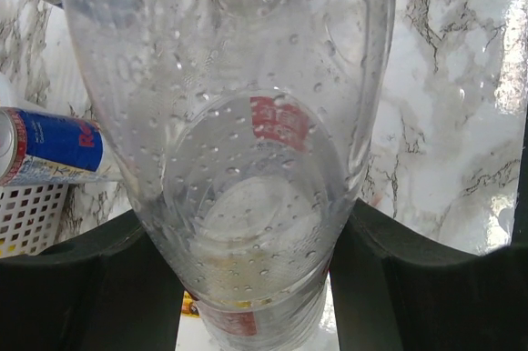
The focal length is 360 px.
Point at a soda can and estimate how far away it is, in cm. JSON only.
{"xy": [28, 146], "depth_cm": 22.3}
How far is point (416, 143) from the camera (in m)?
0.263
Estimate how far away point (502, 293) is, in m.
0.036
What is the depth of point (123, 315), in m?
0.076
